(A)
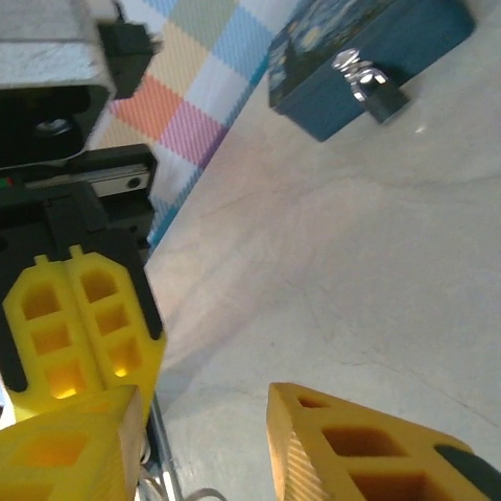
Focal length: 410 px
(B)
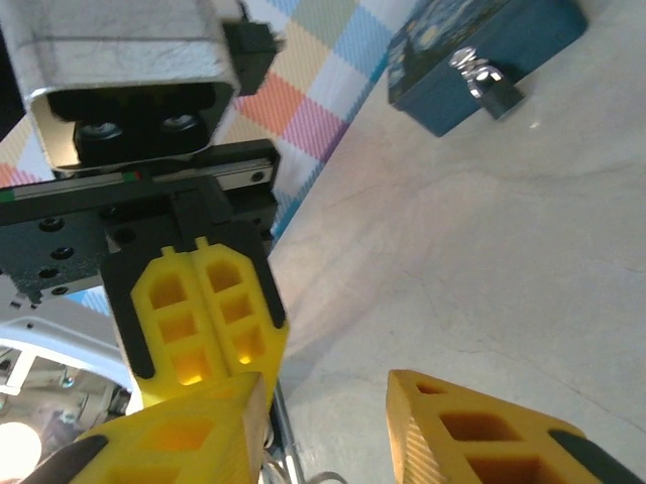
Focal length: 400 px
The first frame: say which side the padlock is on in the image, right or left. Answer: Right.
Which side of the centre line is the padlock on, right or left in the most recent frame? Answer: Right.
